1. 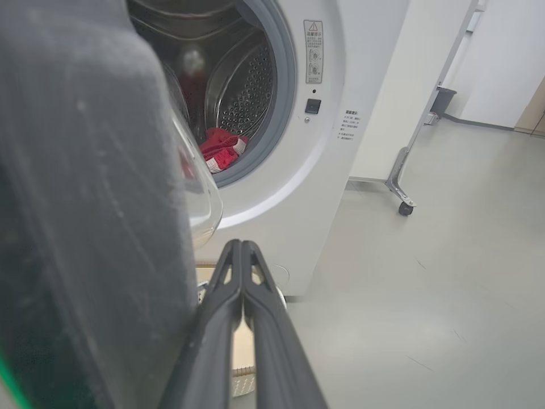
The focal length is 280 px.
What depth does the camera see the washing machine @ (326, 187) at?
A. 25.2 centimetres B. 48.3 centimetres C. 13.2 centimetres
B
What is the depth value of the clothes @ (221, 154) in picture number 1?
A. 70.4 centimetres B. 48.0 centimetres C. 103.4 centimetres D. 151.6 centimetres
B
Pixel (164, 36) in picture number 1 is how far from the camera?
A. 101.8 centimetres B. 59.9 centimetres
B
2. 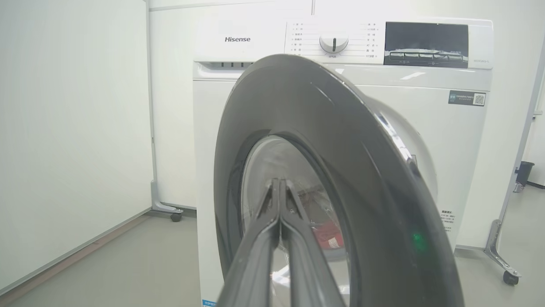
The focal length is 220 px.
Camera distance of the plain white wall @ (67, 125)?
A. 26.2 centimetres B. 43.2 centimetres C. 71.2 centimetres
C
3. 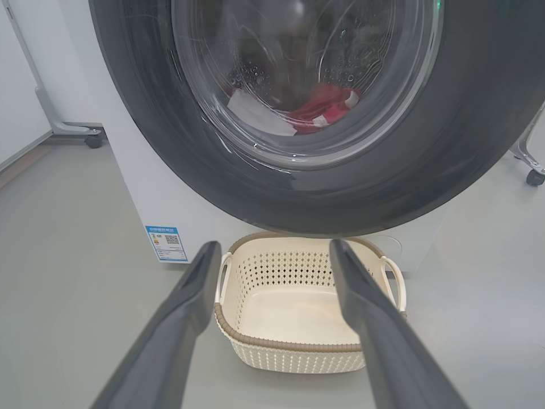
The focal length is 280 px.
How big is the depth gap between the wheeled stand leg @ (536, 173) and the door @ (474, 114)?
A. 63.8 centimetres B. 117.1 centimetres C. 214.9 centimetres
A
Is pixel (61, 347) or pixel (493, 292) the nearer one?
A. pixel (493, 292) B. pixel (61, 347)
B
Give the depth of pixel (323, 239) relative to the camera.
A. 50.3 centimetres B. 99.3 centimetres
A
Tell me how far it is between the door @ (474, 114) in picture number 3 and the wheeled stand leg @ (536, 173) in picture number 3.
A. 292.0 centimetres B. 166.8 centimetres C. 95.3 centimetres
C
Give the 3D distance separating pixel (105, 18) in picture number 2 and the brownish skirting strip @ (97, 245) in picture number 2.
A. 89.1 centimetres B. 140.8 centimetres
A
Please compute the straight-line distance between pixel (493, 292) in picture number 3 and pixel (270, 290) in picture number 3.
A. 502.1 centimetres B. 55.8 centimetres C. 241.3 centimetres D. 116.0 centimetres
B
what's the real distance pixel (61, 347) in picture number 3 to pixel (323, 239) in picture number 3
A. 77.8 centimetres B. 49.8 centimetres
B
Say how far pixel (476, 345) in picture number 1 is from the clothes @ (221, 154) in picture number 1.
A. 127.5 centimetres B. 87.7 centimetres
B
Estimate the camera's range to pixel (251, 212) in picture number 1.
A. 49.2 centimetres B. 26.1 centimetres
A
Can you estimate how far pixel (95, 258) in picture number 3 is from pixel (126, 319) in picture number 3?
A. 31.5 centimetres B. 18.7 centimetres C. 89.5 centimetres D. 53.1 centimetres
B
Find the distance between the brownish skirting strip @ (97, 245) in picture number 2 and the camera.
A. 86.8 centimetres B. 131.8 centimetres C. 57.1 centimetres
A
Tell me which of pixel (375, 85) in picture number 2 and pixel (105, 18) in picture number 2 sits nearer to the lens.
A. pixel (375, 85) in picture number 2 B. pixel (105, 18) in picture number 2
A
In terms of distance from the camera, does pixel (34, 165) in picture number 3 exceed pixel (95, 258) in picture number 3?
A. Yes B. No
A
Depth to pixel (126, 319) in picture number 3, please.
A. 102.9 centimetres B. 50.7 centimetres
B
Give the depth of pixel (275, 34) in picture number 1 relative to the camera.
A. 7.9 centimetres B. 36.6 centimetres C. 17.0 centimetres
B
